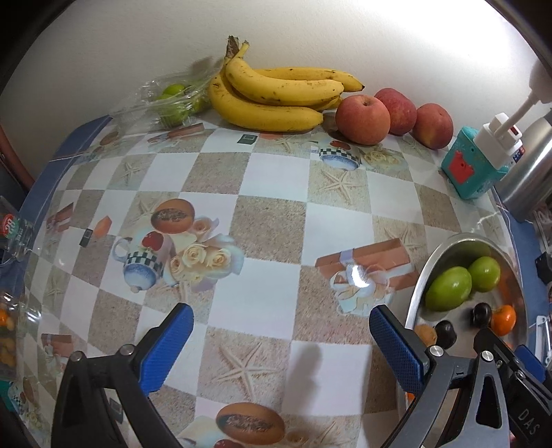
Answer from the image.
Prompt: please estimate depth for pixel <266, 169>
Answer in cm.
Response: 21.3 cm

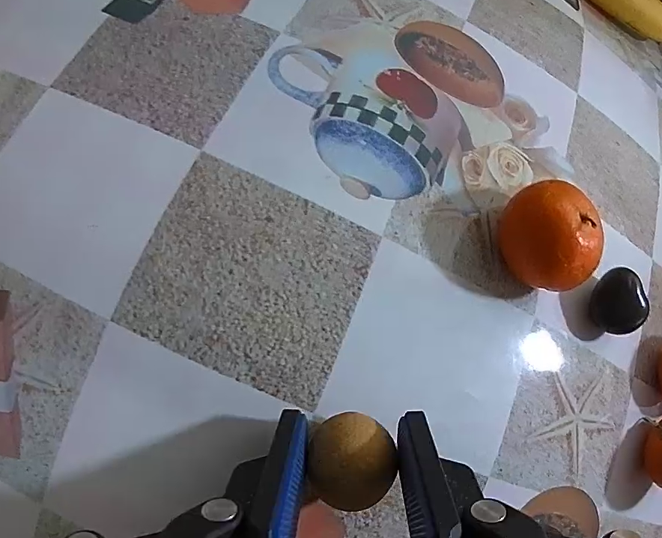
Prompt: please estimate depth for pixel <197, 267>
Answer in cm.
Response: 13.3 cm

